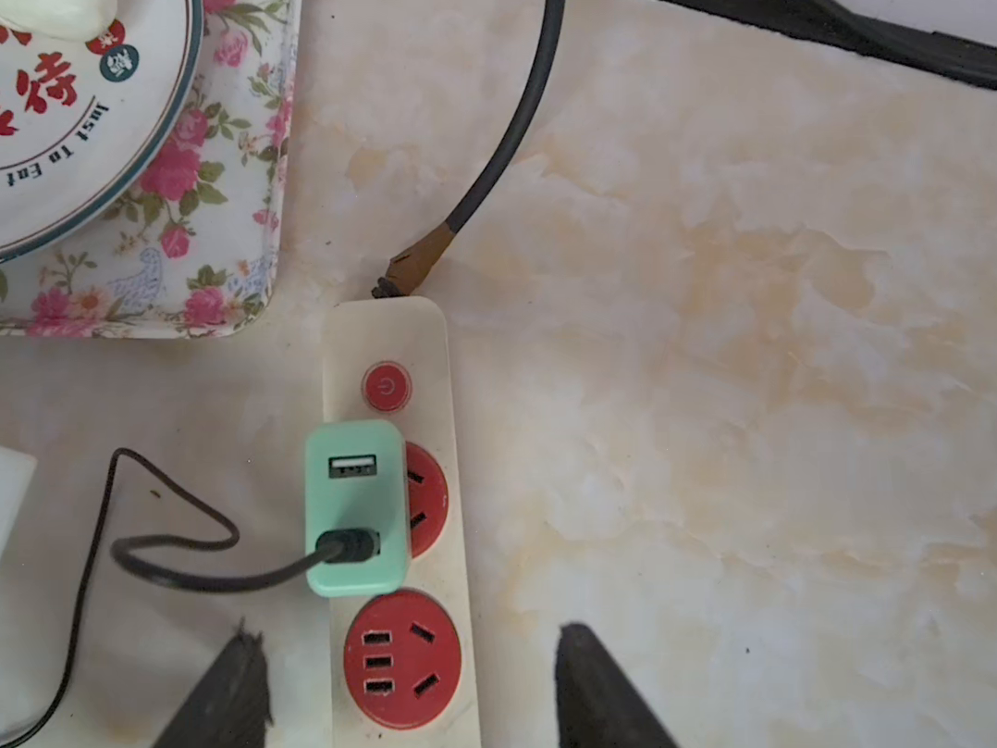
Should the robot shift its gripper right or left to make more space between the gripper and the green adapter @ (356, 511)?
right
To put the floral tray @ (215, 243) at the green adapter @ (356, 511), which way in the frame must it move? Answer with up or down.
down
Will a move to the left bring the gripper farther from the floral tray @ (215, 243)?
No.
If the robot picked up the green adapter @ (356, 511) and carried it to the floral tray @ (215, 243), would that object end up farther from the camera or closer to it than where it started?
farther
